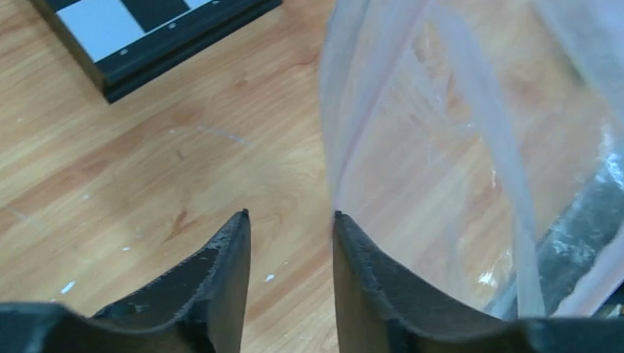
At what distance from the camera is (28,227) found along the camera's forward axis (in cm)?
26.0

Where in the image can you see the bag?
[473, 102]

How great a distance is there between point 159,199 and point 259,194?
6.8cm

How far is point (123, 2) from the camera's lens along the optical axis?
0.270 meters

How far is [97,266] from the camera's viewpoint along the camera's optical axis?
0.888 ft

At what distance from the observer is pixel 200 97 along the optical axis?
31.7cm

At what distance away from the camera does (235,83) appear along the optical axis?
0.329 meters

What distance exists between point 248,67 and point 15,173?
0.168 m

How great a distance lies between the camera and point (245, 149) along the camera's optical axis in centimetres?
32.3

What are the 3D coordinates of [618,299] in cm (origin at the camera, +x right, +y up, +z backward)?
(25.6, -10.3, -38.8)

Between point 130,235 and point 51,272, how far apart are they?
1.89 inches

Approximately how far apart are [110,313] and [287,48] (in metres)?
0.306

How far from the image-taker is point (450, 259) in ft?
1.235

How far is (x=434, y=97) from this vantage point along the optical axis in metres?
0.401

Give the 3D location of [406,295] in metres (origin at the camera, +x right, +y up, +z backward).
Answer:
(0.017, -0.022, -0.085)

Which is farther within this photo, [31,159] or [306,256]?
[306,256]

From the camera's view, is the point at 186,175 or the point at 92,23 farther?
the point at 186,175

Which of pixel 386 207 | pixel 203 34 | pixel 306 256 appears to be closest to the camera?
pixel 203 34
